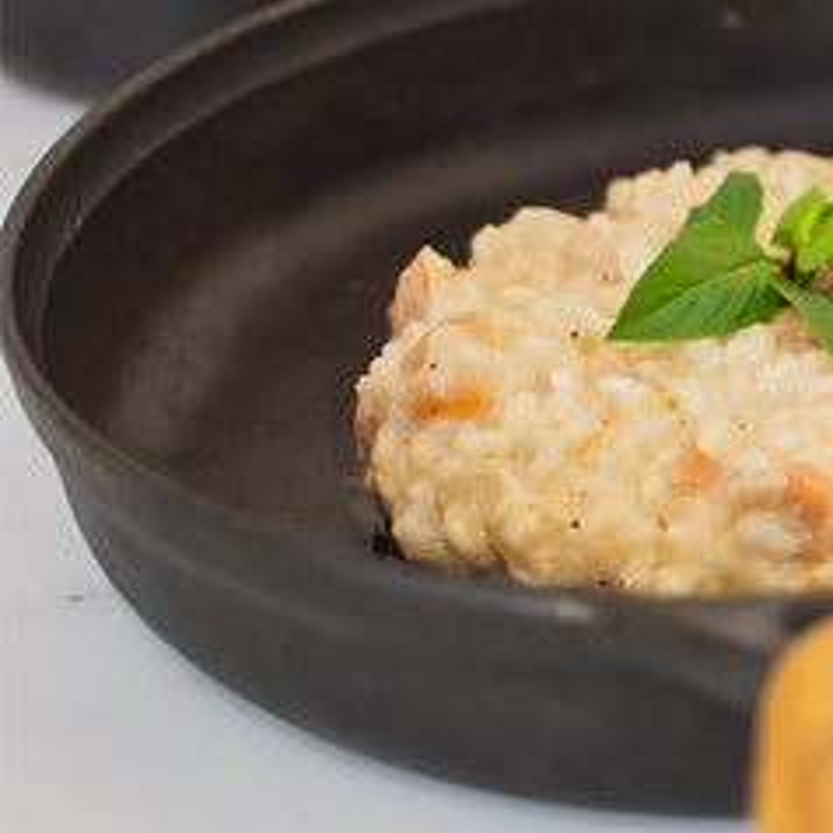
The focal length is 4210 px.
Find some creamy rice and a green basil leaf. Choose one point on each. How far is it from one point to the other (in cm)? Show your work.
Creamy rice: at (785, 435), depth: about 68.4 cm
Green basil leaf: at (705, 306), depth: about 71.2 cm
Offset in the image plane: about 2.6 cm
Depth offset = 71.2 - 68.4 = 2.8 cm
Distance = sqrt(offset in the image plane^2 + depth offset^2) = sqrt(2.6^2 + 2.8^2) = 3.8 cm
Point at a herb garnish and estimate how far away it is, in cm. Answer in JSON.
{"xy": [771, 281], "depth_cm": 71.7}
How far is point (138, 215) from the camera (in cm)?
77.8
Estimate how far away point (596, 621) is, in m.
0.623
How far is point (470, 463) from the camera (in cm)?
69.8
